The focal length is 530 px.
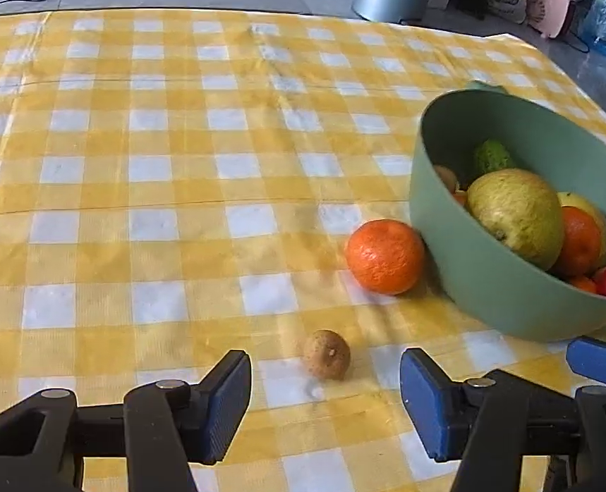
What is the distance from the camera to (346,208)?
0.359 metres

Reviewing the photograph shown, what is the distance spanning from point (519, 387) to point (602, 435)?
0.026 m

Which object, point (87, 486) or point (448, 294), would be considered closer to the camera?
point (87, 486)

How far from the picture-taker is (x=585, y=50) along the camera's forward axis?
2.066 meters

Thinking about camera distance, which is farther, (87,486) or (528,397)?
(87,486)

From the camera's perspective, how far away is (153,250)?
0.986ft

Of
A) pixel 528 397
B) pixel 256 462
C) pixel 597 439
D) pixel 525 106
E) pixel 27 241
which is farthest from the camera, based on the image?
pixel 525 106

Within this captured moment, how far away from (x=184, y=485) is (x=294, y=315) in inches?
8.86

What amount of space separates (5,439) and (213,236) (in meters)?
0.246

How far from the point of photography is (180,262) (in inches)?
11.79

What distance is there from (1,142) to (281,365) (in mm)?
257

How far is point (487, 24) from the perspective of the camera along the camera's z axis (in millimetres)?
1883

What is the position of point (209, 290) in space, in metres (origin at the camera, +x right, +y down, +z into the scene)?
(-0.052, 0.025, 0.290)

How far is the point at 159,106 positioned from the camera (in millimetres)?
397

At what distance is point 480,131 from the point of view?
37.2cm

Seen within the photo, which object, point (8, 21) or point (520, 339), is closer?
point (520, 339)

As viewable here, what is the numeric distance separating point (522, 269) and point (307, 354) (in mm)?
114

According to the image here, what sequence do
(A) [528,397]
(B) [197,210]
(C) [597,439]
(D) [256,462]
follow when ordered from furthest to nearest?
(B) [197,210]
(D) [256,462]
(A) [528,397]
(C) [597,439]

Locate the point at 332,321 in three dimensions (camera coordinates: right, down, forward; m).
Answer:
(0.016, 0.042, 0.293)

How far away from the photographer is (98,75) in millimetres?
409

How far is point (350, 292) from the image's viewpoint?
1.015 ft

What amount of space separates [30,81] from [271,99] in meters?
0.209

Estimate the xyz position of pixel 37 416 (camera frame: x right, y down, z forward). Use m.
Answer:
(-0.049, 0.031, 0.085)
